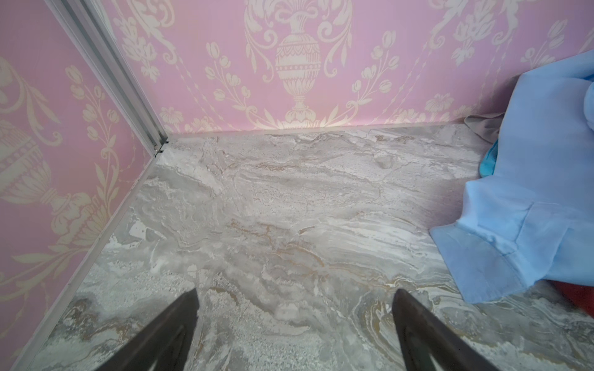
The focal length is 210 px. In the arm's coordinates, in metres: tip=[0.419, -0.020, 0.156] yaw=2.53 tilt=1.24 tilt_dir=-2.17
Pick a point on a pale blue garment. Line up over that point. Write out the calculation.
Pale blue garment: at (520, 237)
Spot straight below the gripper: (299, 353)
Error right in the image: about 0.228 m
Error up in the image: about 0.078 m
Image right, in the arm's axes = (cos(yaw), sin(yaw)) = (cos(2.53), sin(2.53)) = (-0.819, 0.574)
Image up, in the arm's axes = (-sin(yaw), cos(yaw)) = (-0.574, -0.819)
Move = error right * image right + error up * image up = 0.228 * (-0.819, 0.574) + 0.078 * (-0.574, -0.819) = (-0.232, 0.067) m
Goal = tip + move = (0.419, -0.020) + (-0.232, 0.067) = (0.187, 0.047) m
Length of the move = sqrt((-0.232)^2 + 0.067^2) = 0.241 m
Lined up to begin with (within 0.02 m)? 0.241 >= 0.02, so no
